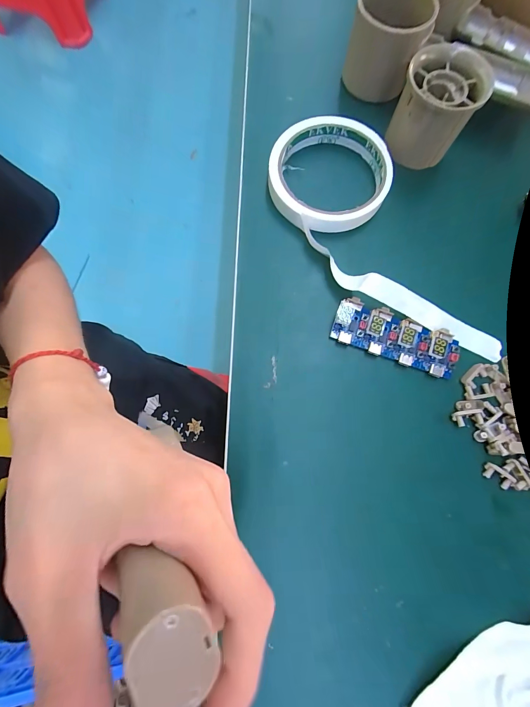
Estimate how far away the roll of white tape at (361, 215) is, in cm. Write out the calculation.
Edges: (345, 118), (487, 359)
Real span ≈ 20.2 cm
Apparent span = sqrt((487 - 345)^2 + (359 - 118)^2) = 280 px
Focal length ≈ 320 px
Depth = focal length * real span / apparent span = 320 * 20.2 / 280 = 23.1 cm
